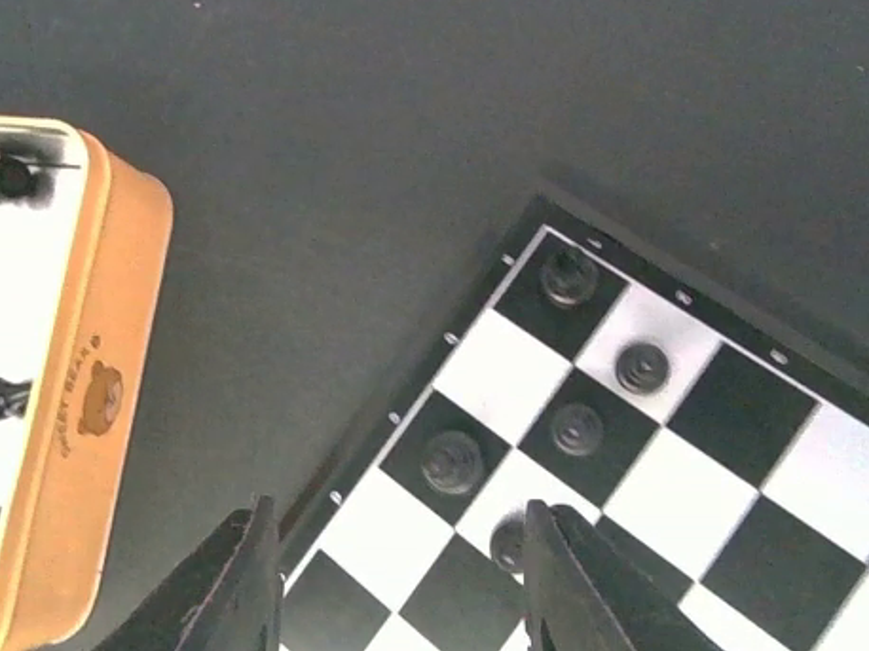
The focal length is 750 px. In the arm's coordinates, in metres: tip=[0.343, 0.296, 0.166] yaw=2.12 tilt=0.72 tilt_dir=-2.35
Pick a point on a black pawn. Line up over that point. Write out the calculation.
Black pawn: at (452, 465)
Where the gripper would land: (493, 502)
Gap right in the picture ≈ -0.012 m
Gap up in the picture ≈ 0.012 m
Picture right, in the arm's axes = (cos(yaw), sin(yaw)) = (cos(2.12), sin(2.12)) = (-0.522, 0.853)
Picture up, in the arm's axes = (-sin(yaw), cos(yaw)) = (-0.853, -0.522)
Move = gap right * picture right + gap up * picture up = -0.012 * (-0.522, 0.853) + 0.012 * (-0.853, -0.522) = (-0.004, -0.017) m
Goal = tip + move = (0.343, 0.296) + (-0.004, -0.017) = (0.339, 0.279) m
Distance to move = sqrt((-0.004)^2 + (-0.017)^2) = 0.017 m
Lined up before moving (within 0.02 m)? 0.017 < 0.02, so yes
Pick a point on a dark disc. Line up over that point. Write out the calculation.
Dark disc: at (642, 367)
Where the gripper would land: (493, 502)
Gap right in the picture ≈ 0.046 m
Gap up in the picture ≈ 0.040 m
Picture right, in the arm's axes = (cos(yaw), sin(yaw)) = (cos(2.12), sin(2.12)) = (-0.522, 0.853)
Picture up, in the arm's axes = (-sin(yaw), cos(yaw)) = (-0.853, -0.522)
Move = gap right * picture right + gap up * picture up = 0.046 * (-0.522, 0.853) + 0.040 * (-0.853, -0.522) = (-0.058, 0.018) m
Goal = tip + move = (0.343, 0.296) + (-0.058, 0.018) = (0.285, 0.314) m
Distance to move = sqrt((-0.058)^2 + 0.018^2) = 0.061 m
Lined up before moving (within 0.02 m)? 0.061 >= 0.02, so no
